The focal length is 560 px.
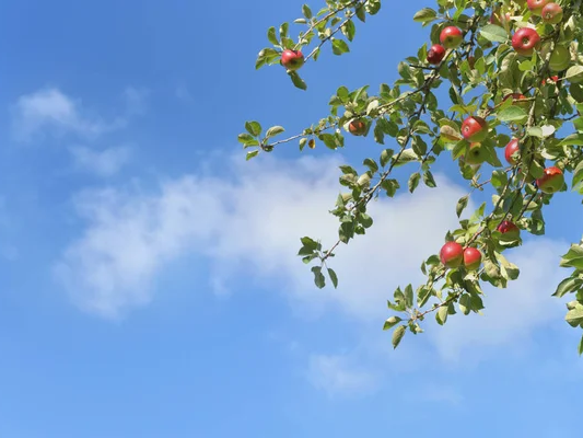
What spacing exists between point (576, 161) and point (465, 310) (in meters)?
1.29

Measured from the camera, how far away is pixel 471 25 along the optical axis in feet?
12.7

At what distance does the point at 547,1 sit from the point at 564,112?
1125mm

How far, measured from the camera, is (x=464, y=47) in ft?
13.5

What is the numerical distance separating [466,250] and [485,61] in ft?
3.60

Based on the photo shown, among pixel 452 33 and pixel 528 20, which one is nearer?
pixel 528 20

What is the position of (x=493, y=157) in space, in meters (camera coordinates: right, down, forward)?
(1.02, -0.31, 2.83)

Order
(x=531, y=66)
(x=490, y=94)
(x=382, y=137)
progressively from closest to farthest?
1. (x=531, y=66)
2. (x=490, y=94)
3. (x=382, y=137)

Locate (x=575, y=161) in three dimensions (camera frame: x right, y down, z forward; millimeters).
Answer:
(1918, -387, 3805)

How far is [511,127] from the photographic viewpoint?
12.5ft

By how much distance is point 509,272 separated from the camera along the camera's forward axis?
126 inches

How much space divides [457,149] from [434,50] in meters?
1.61

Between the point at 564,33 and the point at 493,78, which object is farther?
the point at 493,78

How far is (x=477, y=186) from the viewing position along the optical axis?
377cm

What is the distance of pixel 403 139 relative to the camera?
400 cm

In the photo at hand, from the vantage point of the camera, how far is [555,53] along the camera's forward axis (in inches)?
107

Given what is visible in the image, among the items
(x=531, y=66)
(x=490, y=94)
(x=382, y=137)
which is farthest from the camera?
(x=382, y=137)

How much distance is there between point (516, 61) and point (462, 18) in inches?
44.4

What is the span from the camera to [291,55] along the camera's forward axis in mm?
4212

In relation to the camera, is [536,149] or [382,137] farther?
[382,137]

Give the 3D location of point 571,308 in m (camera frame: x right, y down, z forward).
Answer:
(1.65, 0.53, 3.33)

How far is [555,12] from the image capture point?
2.74 metres

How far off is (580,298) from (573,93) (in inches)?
42.1
